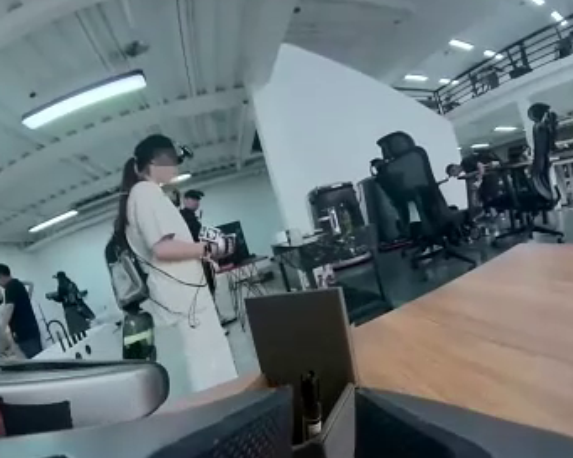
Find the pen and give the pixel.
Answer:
(308, 405)

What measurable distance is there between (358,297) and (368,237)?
46.5cm

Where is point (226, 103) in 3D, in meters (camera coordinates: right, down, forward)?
(-0.787, -1.610, 3.161)

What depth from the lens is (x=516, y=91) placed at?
394.1cm

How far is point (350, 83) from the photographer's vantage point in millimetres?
3841

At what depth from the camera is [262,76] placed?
2.71 m

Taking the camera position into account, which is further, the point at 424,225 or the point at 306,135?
the point at 306,135

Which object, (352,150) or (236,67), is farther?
(352,150)

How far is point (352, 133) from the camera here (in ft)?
11.86

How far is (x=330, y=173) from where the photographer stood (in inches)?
132.52

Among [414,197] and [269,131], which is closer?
[414,197]

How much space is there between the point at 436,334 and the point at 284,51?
14.133ft

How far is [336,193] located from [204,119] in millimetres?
2273

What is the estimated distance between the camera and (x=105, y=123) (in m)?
2.83

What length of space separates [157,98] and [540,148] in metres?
3.87

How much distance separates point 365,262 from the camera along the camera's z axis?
272.7 centimetres

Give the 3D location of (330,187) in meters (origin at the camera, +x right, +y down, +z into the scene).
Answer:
(0.512, -0.508, 3.009)

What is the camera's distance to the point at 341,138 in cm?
354.3
